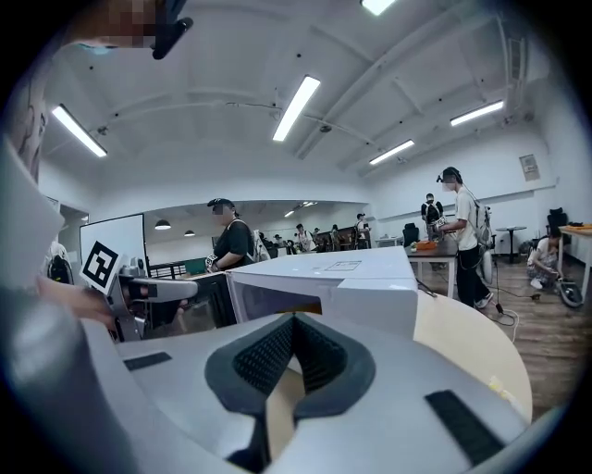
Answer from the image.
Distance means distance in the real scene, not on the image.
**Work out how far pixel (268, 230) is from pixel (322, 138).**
They're about 372 cm apart.

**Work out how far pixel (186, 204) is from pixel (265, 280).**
Roughly 303 cm in a straight line.

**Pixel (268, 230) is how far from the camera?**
It's roughly 540 cm from the lens.

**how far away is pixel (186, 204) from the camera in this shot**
Close to 230 cm.

